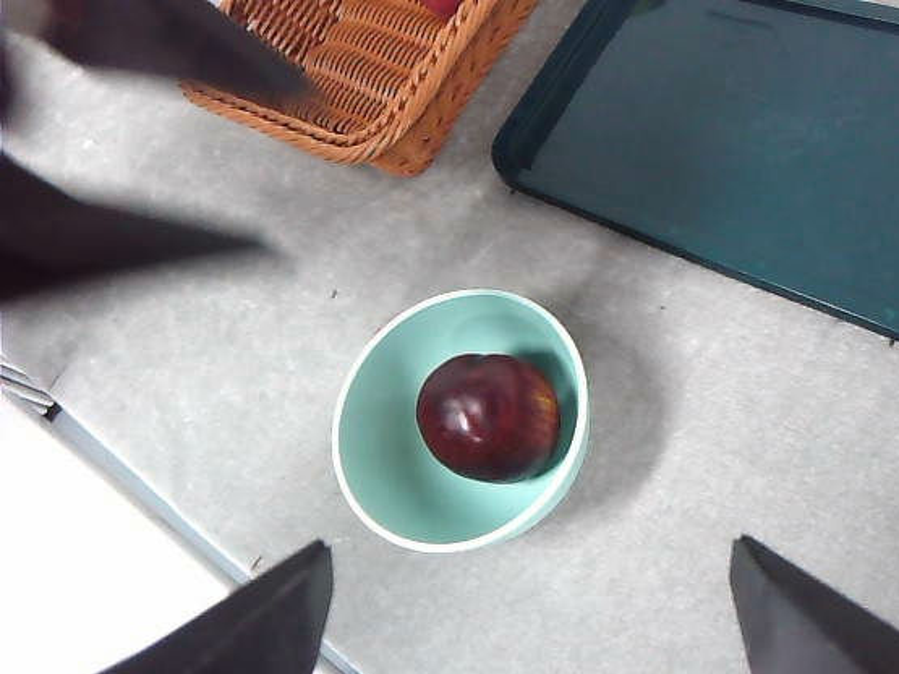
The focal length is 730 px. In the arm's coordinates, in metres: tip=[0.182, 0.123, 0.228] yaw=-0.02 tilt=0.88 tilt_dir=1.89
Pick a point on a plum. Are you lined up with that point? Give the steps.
Plum: pixel (486, 417)
Where the gripper would land if lowered vertically: (714, 665)
Gap right in the image ~ -0.076 m
Gap up in the image ~ 0.094 m
Image right, in the arm's axes = (cos(yaw), sin(yaw)) = (cos(-0.02), sin(-0.02)) = (1.000, -0.020)
Image up, in the arm's axes = (-sin(yaw), cos(yaw)) = (0.020, 1.000)
Move = gap right * image right + gap up * image up = -0.076 * (1.000, -0.020) + 0.094 * (0.020, 1.000) = (-0.074, 0.096) m
New position = tip + move = (0.182, 0.123) + (-0.074, 0.096) = (0.108, 0.219) m
Length of the move = sqrt((-0.074)**2 + 0.096**2) = 0.121 m
Lined up (within 0.02 m)? 0.121 >= 0.02, so no
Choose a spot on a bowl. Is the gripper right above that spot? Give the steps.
Bowl: pixel (389, 472)
Where the gripper would land if lowered vertically: (714, 665)
Gap right in the image ~ -0.132 m
Gap up in the image ~ 0.081 m
Image right, in the arm's axes = (cos(yaw), sin(yaw)) = (cos(-0.02), sin(-0.02)) = (1.000, -0.020)
Image up, in the arm's axes = (-sin(yaw), cos(yaw)) = (0.020, 1.000)
Move = gap right * image right + gap up * image up = -0.132 * (1.000, -0.020) + 0.081 * (0.020, 1.000) = (-0.130, 0.084) m
New position = tip + move = (0.182, 0.123) + (-0.130, 0.084) = (0.052, 0.207) m
Length of the move = sqrt((-0.130)**2 + 0.084**2) = 0.155 m
Lined up (within 0.02 m)? 0.155 >= 0.02, so no
